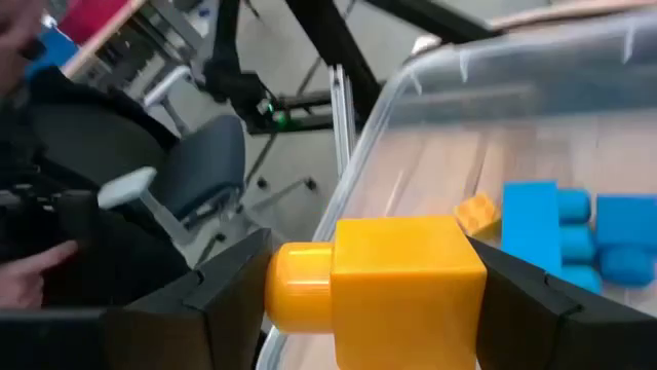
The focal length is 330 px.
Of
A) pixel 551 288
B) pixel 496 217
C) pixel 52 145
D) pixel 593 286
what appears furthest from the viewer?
pixel 52 145

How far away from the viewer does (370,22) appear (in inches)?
92.02

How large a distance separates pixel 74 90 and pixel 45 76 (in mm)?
101

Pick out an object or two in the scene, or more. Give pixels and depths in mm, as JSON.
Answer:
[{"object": "yellow block", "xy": [395, 283], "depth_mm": 82}]

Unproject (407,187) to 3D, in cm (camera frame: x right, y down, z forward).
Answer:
(8.9, 0.1, 37.9)

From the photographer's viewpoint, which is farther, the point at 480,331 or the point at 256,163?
the point at 256,163

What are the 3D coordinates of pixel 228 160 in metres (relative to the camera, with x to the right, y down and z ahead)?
(-0.382, -0.097, 1.270)

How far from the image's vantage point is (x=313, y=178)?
5.862 feet

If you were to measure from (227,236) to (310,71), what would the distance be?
1.325 meters

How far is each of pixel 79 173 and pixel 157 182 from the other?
322 millimetres

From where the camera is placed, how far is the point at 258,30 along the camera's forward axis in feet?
11.690

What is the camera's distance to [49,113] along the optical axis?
1.165m

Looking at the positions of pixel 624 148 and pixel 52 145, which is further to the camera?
pixel 52 145

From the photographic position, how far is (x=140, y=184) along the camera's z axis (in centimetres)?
100.3

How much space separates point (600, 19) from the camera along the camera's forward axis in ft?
1.202

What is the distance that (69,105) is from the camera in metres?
1.246

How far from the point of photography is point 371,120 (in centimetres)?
24.2

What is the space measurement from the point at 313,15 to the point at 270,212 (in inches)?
60.08
